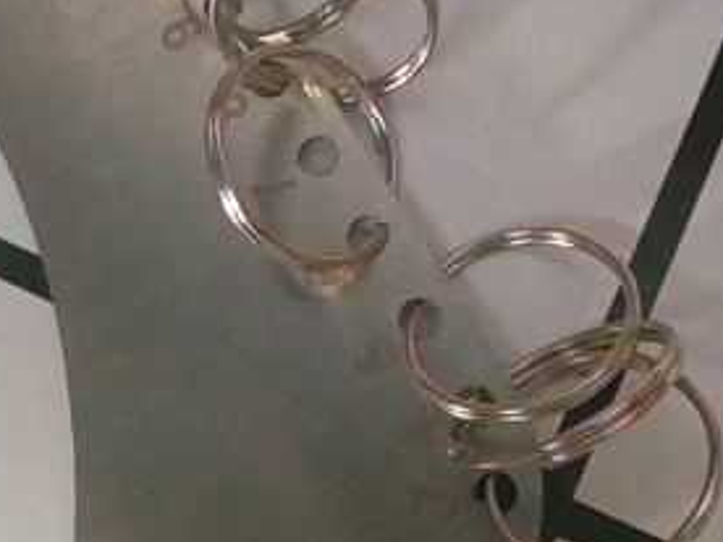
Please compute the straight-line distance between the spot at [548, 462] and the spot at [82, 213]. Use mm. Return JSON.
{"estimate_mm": 55}
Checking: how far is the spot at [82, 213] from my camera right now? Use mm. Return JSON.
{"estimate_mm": 109}
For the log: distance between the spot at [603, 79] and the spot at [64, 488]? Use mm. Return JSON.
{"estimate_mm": 71}
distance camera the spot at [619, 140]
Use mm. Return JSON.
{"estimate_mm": 110}
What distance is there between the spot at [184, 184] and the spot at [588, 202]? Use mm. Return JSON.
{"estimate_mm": 42}
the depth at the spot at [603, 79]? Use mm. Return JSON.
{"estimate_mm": 112}
